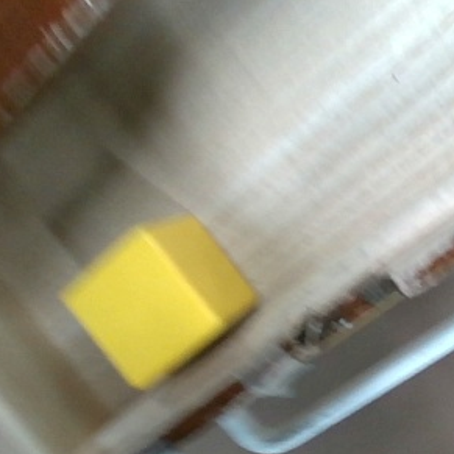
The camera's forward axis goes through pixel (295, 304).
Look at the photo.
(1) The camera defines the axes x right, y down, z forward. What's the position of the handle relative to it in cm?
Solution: [5.8, 1.4, 23.7]
